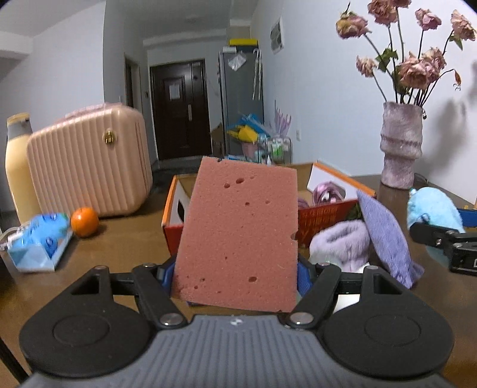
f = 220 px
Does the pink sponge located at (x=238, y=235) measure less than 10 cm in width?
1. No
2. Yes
2
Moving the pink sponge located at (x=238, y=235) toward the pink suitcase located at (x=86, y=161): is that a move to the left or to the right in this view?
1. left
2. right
1
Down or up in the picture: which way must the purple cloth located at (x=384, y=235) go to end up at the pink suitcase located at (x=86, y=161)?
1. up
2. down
1
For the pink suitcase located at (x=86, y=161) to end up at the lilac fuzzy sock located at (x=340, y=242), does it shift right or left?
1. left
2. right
2
